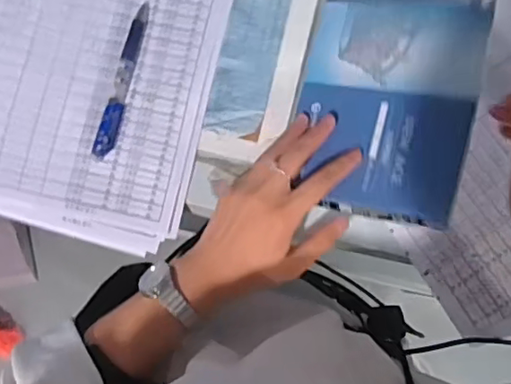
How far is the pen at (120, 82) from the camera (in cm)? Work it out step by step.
Opposite edges: (148, 2), (99, 159)
Real size parallel to the image plane ≈ 14.0 cm
Size in the image = √((148 - 99)² + (159 - 2)²) = 164 px
Focal length ≈ 570 px
Distance from the camera = focal length × real size / size in the image = 570 × 14.0 / 164 = 48.7 cm
